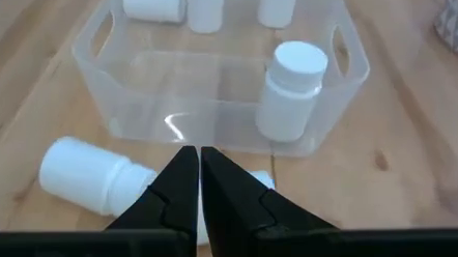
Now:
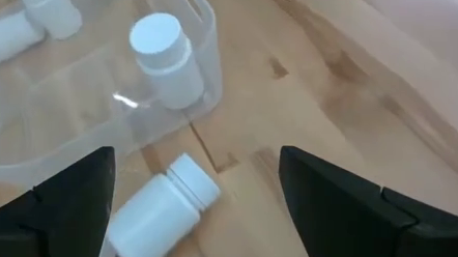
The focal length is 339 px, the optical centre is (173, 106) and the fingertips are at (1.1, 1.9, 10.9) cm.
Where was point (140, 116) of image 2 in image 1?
[231, 113]
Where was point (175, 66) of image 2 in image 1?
[295, 95]
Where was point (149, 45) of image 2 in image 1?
[291, 62]
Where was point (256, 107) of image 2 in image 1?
[342, 181]
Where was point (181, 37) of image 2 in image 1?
[322, 74]
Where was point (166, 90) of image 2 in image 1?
[269, 110]
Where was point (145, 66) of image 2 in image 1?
[270, 78]
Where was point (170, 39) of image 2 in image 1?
[313, 68]
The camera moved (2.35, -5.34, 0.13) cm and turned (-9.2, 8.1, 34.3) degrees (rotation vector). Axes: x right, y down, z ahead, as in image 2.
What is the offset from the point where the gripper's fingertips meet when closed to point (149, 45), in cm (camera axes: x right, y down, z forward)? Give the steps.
In image 1: (291, 62)
Lens distortion: small
Corrected for the turn = (291, 62) rotated by (9.2, -8.1, -34.3) degrees = (185, -37)
Parallax in y = -37 - 45 = -82 px
Pixels from centre = -37 - 106 = -143 px
Depth = (focal length × move down - pixels from centre × move ahead) / parallax = (339 × (-5.34) - (-143) × 0.13) / (-82) = (-1810.26 - (-18.59)) / (-82) = -1791.67 / (-82) = 21.8 cm
Right of the camera = (x - centre x) × depth / focal length = (149 - 173) × 21.8 / 339 = -1.5 cm
Down from the camera = (y - centre y) × depth / focal length = (45 - 106) × 21.8 / 339 = -3.9 cm
Offset = (right, down, depth) - fingertips = (-1.5, -3.9, 21.8) - (1.1, 1.9, 10.9) = (-2.6, -5.8, 10.9) cm
Between the fingers? no
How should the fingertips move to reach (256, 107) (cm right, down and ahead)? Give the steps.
In image 1: (342, 181)
Lens distortion: small
Corrected for the turn = (342, 181) rotated by (9.2, -8.1, -34.3) degrees = (285, 38)
Parallax in y = 38 - 107 = -69 px
Pixels from centre = 38 - 106 = -68 px
Depth = (focal length × move down - pixels from centre × move ahead) / parallax = (339 × (-5.34) - (-68) × 0.13) / (-69) = (-1810.26 - (-8.84)) / (-69) = -1801.42 / (-69) = 26.1 cm
Right of the camera = (x - centre x) × depth / focal length = (256 - 173) × 26.1 / 339 = 6.4 cm
Down from the camera = (y - centre y) × depth / focal length = (107 - 106) × 26.1 / 339 = 0.1 cm
Offset = (right, down, depth) - fingertips = (6.4, 0.1, 26.1) - (1.1, 1.9, 10.9) = (5.3, -1.8, 15.2) cm
Between the fingers? no
